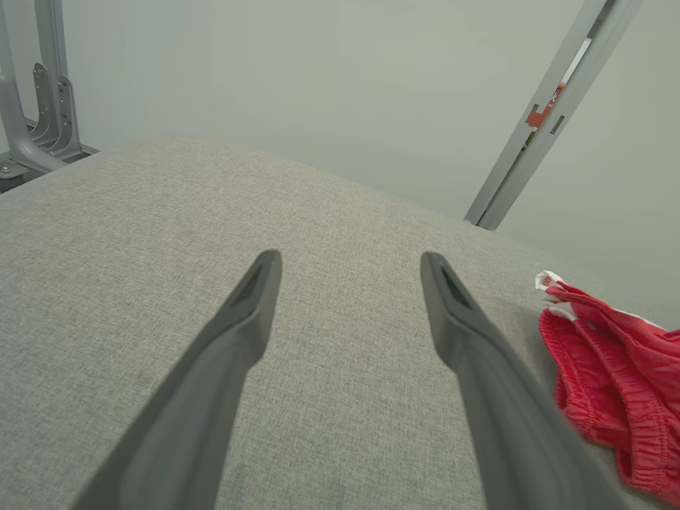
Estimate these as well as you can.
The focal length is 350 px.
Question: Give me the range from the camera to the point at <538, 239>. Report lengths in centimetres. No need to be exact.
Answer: 74 centimetres.

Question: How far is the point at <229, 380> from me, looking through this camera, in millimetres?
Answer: 71 millimetres.

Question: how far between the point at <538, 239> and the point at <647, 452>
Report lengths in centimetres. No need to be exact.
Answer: 63 centimetres.

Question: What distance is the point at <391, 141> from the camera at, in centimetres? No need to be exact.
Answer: 69 centimetres.

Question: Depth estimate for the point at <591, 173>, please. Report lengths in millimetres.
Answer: 646 millimetres.

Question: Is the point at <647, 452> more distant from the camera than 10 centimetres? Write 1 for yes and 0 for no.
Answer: 1

